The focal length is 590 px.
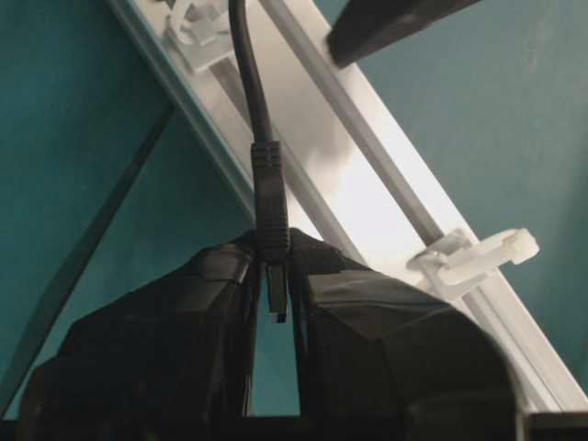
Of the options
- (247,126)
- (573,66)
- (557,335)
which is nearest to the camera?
(247,126)

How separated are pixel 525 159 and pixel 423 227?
72mm

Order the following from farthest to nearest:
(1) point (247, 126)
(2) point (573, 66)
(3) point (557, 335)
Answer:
1. (2) point (573, 66)
2. (3) point (557, 335)
3. (1) point (247, 126)

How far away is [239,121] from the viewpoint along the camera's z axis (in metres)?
0.19

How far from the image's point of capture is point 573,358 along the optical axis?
8.70 inches

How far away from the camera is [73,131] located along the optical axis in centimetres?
21.1

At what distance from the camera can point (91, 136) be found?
0.695 feet

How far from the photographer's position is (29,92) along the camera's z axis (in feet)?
0.69

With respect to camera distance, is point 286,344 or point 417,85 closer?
point 286,344

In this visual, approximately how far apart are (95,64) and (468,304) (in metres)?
0.15

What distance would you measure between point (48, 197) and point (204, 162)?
0.05 meters

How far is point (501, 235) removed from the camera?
0.17m

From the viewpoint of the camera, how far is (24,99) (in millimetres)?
211

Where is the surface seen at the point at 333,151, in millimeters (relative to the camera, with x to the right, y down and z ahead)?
(18, -17, 195)

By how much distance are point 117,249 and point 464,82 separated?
0.494ft

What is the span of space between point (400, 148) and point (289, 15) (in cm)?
5.8

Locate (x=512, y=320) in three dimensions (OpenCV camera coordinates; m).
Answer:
(0.076, 0.038, 0.193)

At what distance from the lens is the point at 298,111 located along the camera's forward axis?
7.71 inches

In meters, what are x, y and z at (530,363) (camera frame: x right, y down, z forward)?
(0.081, 0.051, 0.190)

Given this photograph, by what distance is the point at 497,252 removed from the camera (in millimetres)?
165

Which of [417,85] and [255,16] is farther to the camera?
[417,85]

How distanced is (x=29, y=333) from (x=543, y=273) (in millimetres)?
185

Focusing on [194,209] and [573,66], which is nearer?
[194,209]
